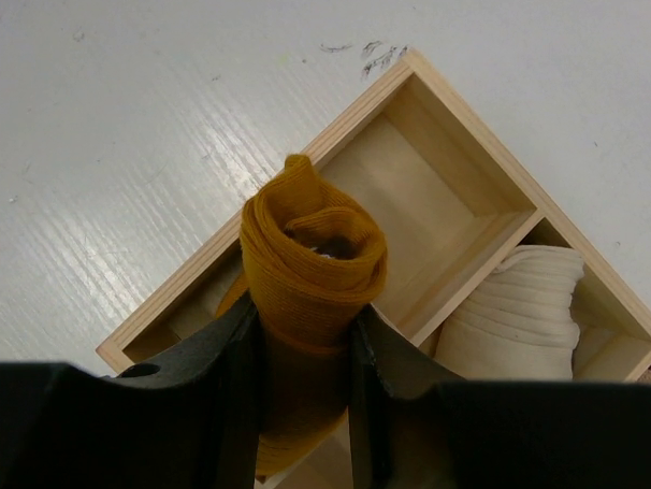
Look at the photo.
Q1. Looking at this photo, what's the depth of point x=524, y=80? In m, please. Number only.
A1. 0.214

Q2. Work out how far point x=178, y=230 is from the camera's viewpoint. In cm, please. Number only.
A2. 19.9

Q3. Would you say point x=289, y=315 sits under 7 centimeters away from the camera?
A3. No

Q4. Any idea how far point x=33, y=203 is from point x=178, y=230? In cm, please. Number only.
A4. 6.7

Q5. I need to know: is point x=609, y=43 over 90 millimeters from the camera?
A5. Yes

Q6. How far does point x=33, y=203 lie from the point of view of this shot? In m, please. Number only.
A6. 0.193

